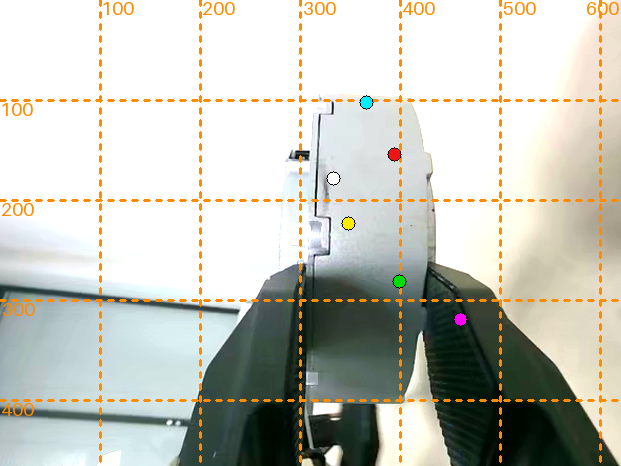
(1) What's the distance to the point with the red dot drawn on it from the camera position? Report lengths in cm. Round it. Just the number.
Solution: 10
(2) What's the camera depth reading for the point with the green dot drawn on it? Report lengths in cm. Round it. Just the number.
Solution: 9
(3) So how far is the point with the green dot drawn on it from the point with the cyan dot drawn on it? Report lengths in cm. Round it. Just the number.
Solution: 5
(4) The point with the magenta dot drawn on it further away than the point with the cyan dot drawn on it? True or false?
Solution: False.
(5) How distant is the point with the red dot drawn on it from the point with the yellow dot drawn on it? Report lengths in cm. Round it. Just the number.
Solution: 2
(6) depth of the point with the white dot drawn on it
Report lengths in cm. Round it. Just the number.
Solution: 10
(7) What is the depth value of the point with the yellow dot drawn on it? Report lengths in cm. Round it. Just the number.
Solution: 9
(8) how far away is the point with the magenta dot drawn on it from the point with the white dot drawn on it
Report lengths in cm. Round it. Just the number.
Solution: 4
